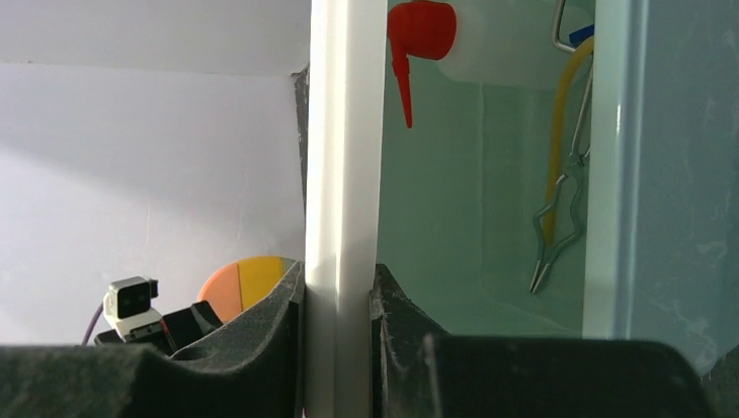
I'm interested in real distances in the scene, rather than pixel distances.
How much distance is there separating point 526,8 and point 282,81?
841mm

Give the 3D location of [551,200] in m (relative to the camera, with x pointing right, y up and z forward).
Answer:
(0.143, 0.006, 0.346)

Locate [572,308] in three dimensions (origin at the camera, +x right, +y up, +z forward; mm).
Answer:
(156, -76, 335)

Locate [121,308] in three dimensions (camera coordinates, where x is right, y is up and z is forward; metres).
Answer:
(-0.292, -0.117, 0.507)

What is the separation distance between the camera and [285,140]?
40.91 inches

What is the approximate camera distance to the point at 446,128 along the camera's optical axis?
350 mm

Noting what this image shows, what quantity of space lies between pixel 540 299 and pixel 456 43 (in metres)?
0.22

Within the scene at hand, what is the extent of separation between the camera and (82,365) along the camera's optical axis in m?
0.03

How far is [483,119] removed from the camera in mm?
358

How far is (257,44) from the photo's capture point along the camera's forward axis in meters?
0.86

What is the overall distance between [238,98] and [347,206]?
967mm

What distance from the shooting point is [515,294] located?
36.8 centimetres

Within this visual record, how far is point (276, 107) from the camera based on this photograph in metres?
1.03

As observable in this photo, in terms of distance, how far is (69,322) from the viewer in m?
0.84

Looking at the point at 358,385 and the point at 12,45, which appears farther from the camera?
the point at 12,45

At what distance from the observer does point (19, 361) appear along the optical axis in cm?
3.2

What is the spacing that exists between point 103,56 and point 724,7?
96.7 cm

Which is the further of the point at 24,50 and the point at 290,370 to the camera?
the point at 24,50

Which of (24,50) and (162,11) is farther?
(24,50)

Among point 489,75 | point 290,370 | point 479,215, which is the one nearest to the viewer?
point 290,370

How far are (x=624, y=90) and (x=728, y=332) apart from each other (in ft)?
0.57

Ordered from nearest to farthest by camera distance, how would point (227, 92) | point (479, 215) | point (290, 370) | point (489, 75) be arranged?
point (290, 370)
point (489, 75)
point (479, 215)
point (227, 92)
